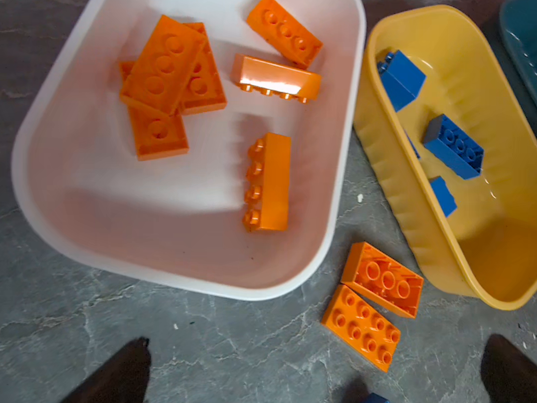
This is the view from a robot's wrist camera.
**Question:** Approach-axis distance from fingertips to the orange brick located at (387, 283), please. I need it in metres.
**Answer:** 0.143 m.

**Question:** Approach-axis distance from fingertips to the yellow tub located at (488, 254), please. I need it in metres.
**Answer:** 0.206 m.

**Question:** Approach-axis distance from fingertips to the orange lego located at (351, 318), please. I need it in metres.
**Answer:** 0.121 m.

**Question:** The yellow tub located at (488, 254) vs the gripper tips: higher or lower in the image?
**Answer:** Higher.

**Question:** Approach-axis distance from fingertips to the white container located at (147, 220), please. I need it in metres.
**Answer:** 0.121 m.

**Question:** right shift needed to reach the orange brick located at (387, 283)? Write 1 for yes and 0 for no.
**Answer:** 1

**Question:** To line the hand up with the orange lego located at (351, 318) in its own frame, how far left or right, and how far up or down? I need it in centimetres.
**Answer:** Right 2.9 cm and down 12.9 cm.

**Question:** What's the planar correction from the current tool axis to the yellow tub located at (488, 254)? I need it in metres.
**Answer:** Right 0.179 m and down 0.145 m.

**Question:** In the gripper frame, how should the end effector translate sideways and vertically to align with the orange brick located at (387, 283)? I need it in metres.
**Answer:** Right 0.061 m and down 0.117 m.

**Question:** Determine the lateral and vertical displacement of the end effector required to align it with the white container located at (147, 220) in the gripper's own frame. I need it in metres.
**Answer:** Left 0.107 m and down 0.043 m.

